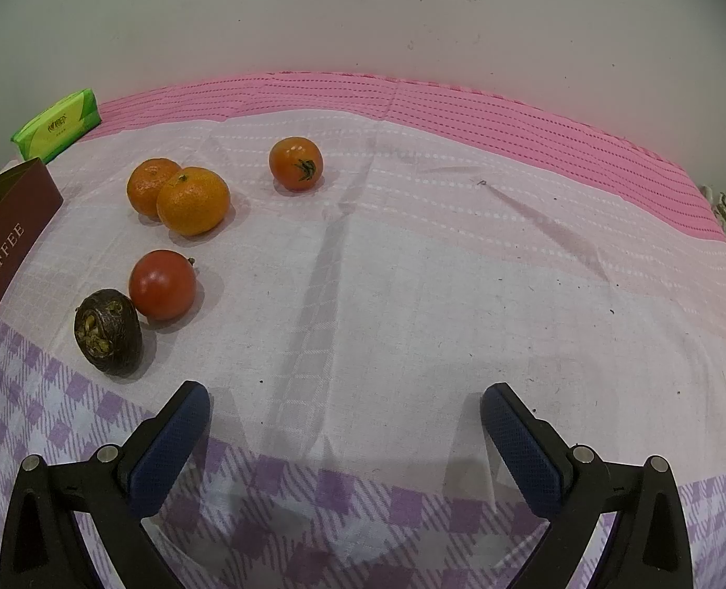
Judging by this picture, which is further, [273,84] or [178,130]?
[273,84]

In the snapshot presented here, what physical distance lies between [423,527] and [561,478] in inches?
1.99

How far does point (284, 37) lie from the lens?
288 millimetres

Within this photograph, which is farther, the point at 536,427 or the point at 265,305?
the point at 265,305

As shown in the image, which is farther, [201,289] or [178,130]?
[178,130]

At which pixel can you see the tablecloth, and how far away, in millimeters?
(422, 277), 141 millimeters

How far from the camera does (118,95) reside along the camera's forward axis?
342 millimetres

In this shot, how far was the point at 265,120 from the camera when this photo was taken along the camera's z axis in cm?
23.4

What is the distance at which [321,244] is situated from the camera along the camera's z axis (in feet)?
0.498

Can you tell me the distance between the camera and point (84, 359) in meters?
0.108

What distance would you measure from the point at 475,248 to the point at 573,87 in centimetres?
32.7

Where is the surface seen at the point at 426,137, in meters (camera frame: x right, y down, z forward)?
(0.049, -0.117, 0.217)

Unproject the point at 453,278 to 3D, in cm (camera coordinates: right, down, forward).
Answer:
(4.1, -0.7, 14.2)

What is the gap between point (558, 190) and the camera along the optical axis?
0.203m

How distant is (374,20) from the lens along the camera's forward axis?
10.38 inches

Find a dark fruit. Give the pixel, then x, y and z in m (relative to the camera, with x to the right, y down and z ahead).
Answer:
(107, 332), at (-0.095, 0.015, 0.092)

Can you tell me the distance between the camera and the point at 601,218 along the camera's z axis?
18.8 centimetres

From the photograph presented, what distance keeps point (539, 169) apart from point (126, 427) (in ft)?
1.018

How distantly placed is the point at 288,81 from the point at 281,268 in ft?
0.956
